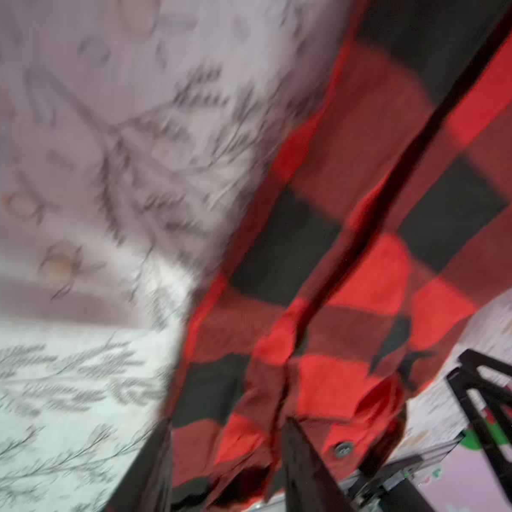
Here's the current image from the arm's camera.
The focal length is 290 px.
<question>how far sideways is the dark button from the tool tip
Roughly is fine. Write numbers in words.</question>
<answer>right: eight centimetres</answer>
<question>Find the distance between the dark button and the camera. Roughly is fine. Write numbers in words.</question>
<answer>nineteen centimetres</answer>
